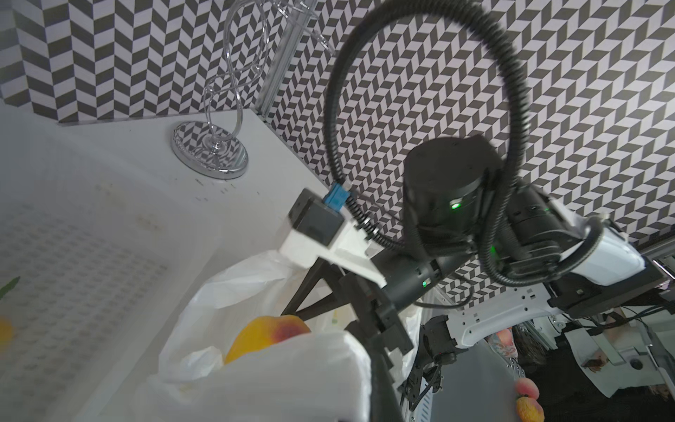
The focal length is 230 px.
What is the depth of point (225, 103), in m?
0.65
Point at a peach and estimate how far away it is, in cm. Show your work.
Pixel: (528, 408)
Edge pixels: (516, 409), (542, 409)
Apparent span = 542 − 516 = 26 px
Real span ≈ 7.0 cm
Depth = focal length × real span / apparent span = 230 × 7.0 / 26 = 61.9 cm
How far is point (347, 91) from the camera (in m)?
0.64
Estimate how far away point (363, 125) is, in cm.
66.1
